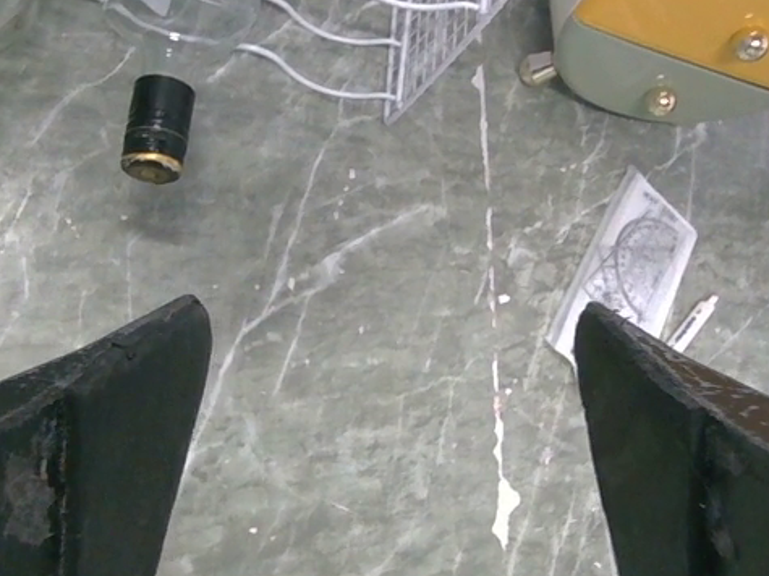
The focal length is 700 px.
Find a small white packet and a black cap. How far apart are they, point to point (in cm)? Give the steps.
Small white packet: pixel (637, 256), depth ≈ 52.9 cm
Black cap: pixel (165, 96), depth ≈ 33.5 cm
Difference in the image plane ≈ 29.9 cm
Depth difference = 52.9 - 33.5 = 19.4 cm
Straight-line distance = sqrt(difference in the image plane^2 + depth difference^2) = sqrt(29.9^2 + 19.4^2) = 35.6 cm
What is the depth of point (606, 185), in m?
0.542
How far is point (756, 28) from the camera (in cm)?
44.2
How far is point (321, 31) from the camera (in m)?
0.456
